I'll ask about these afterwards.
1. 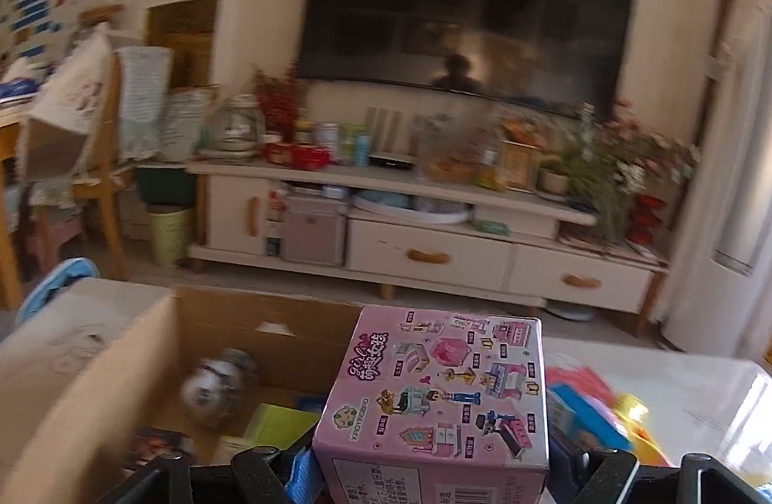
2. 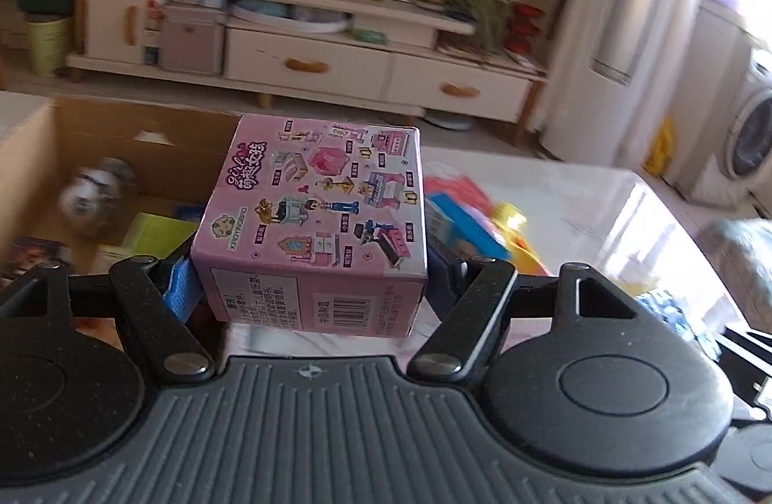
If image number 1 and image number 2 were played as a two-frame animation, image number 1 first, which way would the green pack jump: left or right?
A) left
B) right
A) left
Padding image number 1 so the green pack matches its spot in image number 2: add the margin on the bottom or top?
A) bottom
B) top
A) bottom
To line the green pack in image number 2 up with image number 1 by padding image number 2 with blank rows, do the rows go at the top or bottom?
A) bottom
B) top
B) top
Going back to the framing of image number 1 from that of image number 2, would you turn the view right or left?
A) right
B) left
B) left
